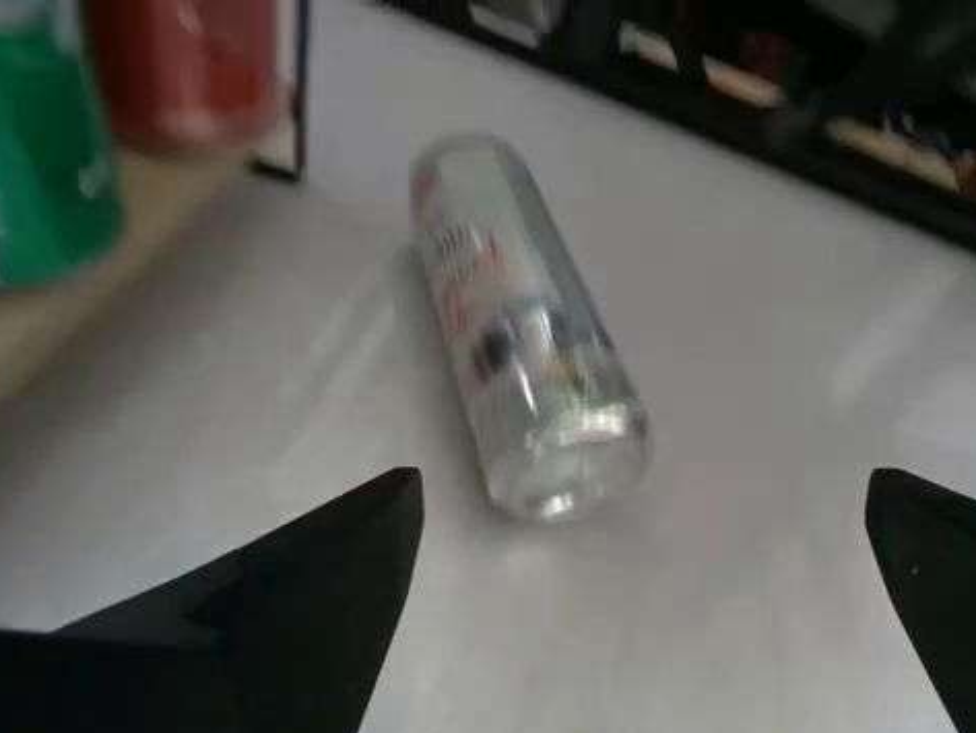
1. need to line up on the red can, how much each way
left: 13.2 centimeters, up: 8.0 centimeters
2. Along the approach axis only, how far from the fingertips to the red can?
about 12.6 centimeters
